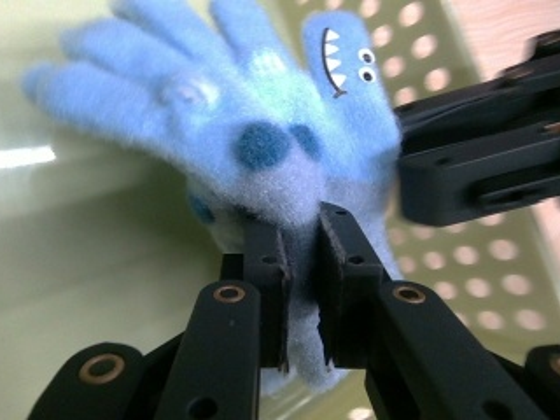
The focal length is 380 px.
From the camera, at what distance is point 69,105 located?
0.266 feet

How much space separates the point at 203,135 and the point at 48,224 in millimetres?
87

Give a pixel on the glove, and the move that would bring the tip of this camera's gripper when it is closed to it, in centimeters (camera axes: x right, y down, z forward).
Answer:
[259, 140], offset (-0.9, -2.2, -2.9)

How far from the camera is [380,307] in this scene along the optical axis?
0.067 m

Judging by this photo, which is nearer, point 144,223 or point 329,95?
point 329,95

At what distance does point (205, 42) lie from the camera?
9.4 cm

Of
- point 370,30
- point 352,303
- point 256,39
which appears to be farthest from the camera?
point 370,30

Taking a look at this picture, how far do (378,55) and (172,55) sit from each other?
0.118 metres

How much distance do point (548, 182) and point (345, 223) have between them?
0.058m

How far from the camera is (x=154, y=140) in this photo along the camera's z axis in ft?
0.272

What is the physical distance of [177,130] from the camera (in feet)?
0.272

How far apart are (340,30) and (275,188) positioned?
0.054 meters

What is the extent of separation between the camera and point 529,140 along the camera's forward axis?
10.1cm

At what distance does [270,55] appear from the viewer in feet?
0.320

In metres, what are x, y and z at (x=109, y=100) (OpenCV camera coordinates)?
(-0.038, -0.024, 0.082)

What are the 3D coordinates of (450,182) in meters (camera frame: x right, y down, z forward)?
(0.045, -0.007, 0.103)

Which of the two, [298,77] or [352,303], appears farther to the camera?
[298,77]

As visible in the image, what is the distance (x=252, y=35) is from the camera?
10.0 centimetres
